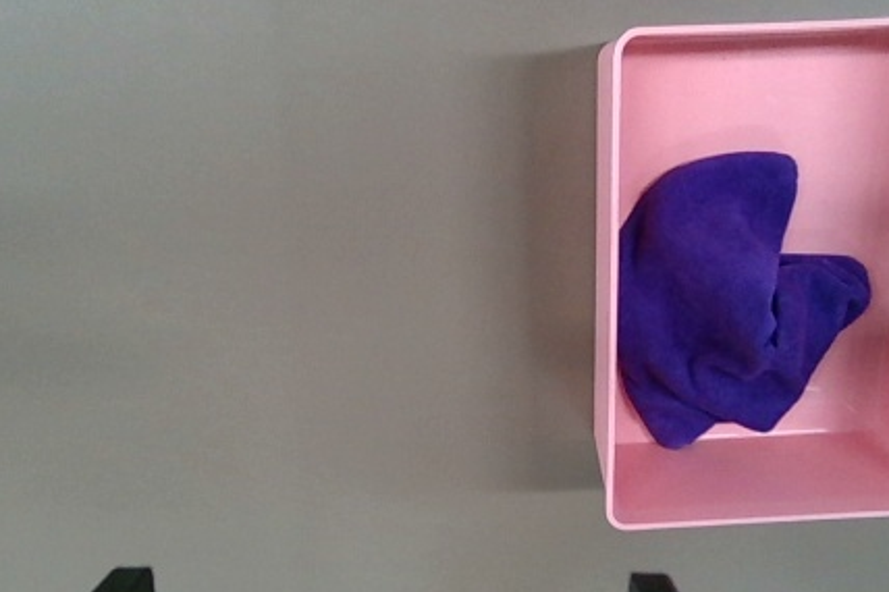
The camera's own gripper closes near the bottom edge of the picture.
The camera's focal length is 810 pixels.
the cloth near (719, 308) ahead of fingertips along the gripper's pointing direction (cm): 38.5
TCP lateral offset to the cloth near (719, 308) (cm; use signs: + is right): 19.6
